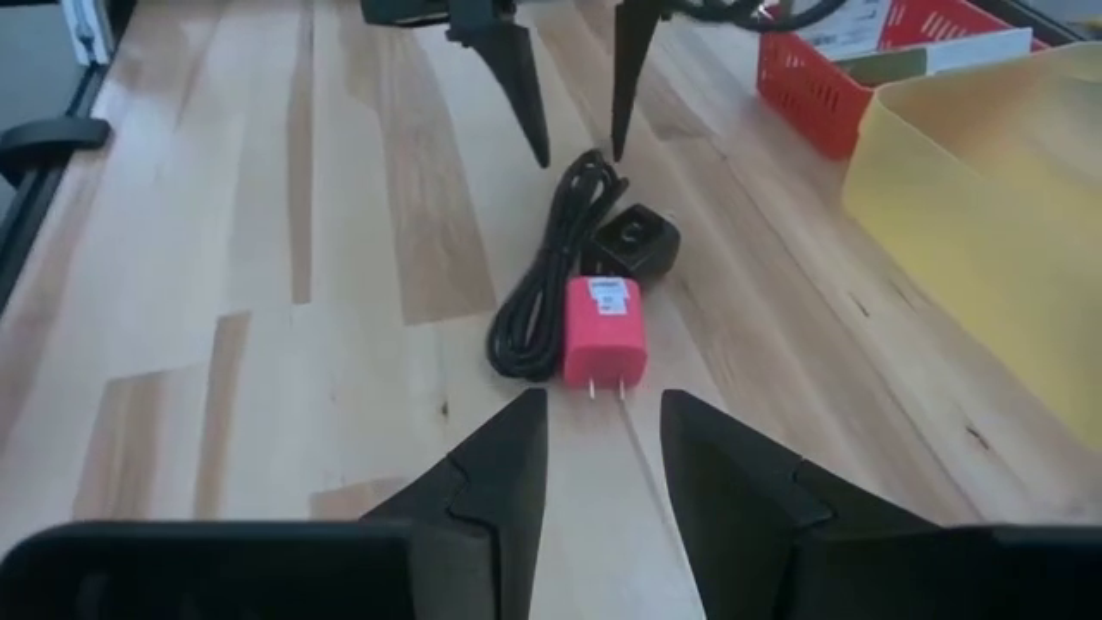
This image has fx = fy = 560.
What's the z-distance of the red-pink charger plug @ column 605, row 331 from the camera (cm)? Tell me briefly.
The range from the camera to the red-pink charger plug @ column 605, row 331 is 22.9 cm.
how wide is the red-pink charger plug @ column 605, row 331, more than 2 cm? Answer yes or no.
yes
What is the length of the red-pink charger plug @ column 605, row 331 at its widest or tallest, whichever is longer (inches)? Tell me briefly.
The actual length of the red-pink charger plug @ column 605, row 331 is close to 1.9 in.
